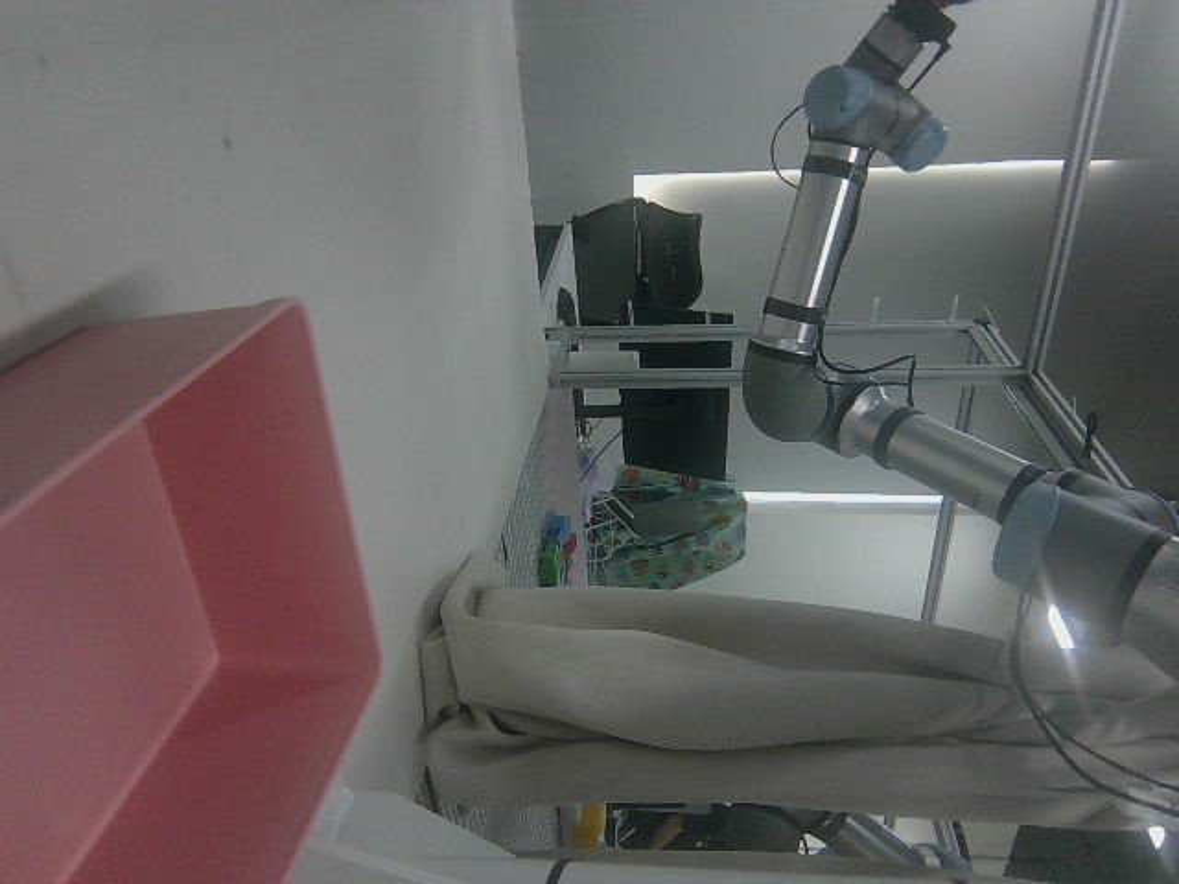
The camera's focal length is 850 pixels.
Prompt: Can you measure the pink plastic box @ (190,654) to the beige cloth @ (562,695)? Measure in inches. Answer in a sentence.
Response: In the real scene, the pink plastic box @ (190,654) and the beige cloth @ (562,695) are separated by 17.6 in, point to point.

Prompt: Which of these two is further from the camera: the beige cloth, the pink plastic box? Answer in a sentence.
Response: When the beige cloth and the pink plastic box are compared by camera distance, the farther is the beige cloth.

